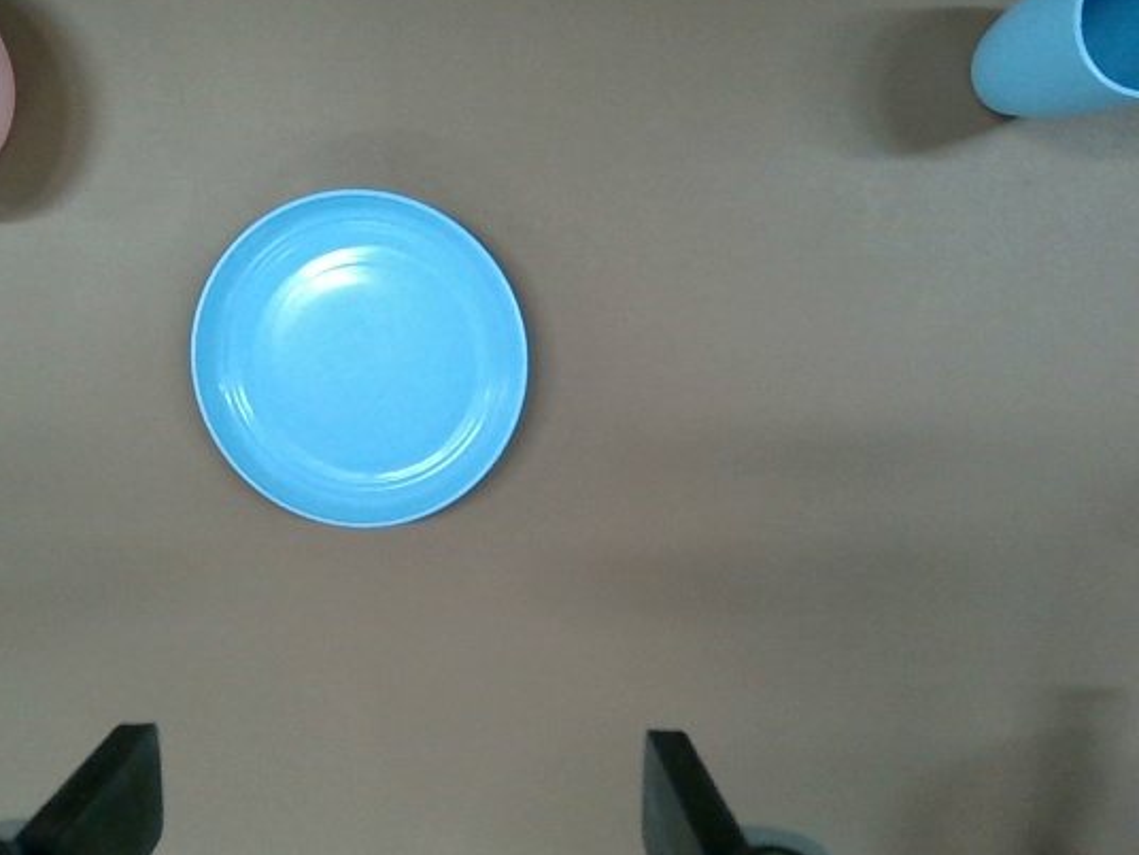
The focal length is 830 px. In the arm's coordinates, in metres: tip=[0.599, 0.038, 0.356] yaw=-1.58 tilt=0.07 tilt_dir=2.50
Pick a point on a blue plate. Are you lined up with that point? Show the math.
Blue plate: at (362, 360)
Going straight down, the gripper lands at: (464, 451)
Offset right in the image ≈ -0.062 m
Offset up in the image ≈ 0.054 m
Image right, in the arm's axes = (cos(yaw), sin(yaw)) = (cos(-1.58), sin(-1.58)) = (-0.009, -1.000)
Image up, in the arm's axes = (-sin(yaw), cos(yaw)) = (1.000, -0.009)
Move = offset right · image right + offset up · image up = -0.062 · (-0.009, -1.000) + 0.054 · (1.000, -0.009) = (0.055, 0.062) m
New position = tip + move = (0.599, 0.038) + (0.055, 0.062) = (0.654, 0.100) m
Distance to move = √(0.055² + 0.062²) = 0.083 m
Lined up (within 0.02 m)? 0.083 ≥ 0.02, so no
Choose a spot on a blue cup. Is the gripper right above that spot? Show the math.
Blue cup: at (1065, 30)
Going straight down, the gripper lands at: (464, 451)
Offset right in the image ≈ 0.282 m
Offset up in the image ≈ 0.209 m
Image right, in the arm's axes = (cos(yaw), sin(yaw)) = (cos(-1.58), sin(-1.58)) = (-0.009, -1.000)
Image up, in the arm's axes = (-sin(yaw), cos(yaw)) = (1.000, -0.009)
Move = offset right · image right + offset up · image up = 0.282 · (-0.009, -1.000) + 0.209 · (1.000, -0.009) = (0.206, -0.284) m
New position = tip + move = (0.599, 0.038) + (0.206, -0.284) = (0.805, -0.246) m
Distance to move = √(0.206² + (-0.284)²) = 0.351 m
Lined up (within 0.02 m)? 0.351 ≥ 0.02, so no
